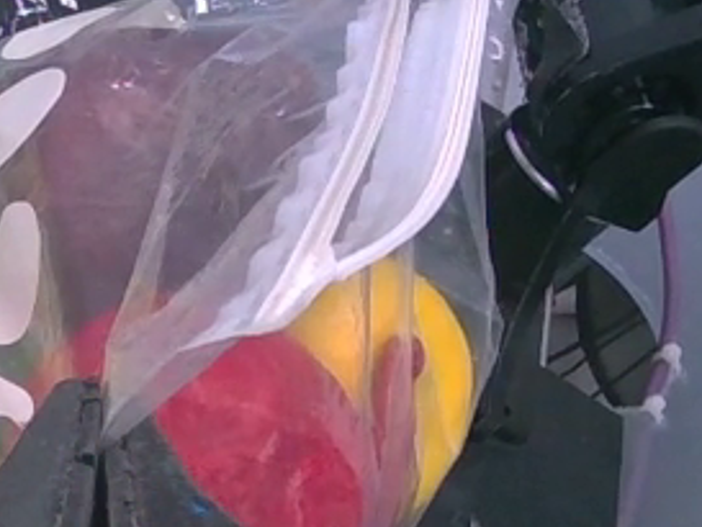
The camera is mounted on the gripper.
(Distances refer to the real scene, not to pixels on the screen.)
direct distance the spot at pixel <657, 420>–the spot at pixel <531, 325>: 7 centimeters
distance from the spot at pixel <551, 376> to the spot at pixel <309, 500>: 32 centimeters
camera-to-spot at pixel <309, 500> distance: 19 centimeters
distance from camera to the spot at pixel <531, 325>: 50 centimeters
